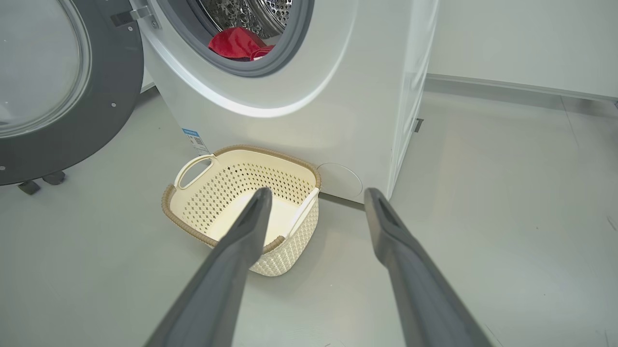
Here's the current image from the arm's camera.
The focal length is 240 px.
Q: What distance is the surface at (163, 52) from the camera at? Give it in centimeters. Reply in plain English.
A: Measured from the camera, the surface at (163, 52) is 52.3 centimeters away.
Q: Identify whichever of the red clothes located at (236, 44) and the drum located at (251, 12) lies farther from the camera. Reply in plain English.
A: Ranking the red clothes located at (236, 44) and the drum located at (251, 12) by depth, the farther comes out as the drum.
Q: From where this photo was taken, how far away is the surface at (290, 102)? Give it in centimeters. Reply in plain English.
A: The surface at (290, 102) has a depth from the camera of 47.4 centimeters.
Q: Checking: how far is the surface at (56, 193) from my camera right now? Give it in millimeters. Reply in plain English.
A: From the viewpoint of this photo, the surface at (56, 193) is 829 millimeters away.
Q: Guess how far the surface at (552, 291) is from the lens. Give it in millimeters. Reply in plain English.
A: Looking through the camera, the surface at (552, 291) is about 422 millimeters away.
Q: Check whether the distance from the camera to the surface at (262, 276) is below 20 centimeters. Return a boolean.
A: false
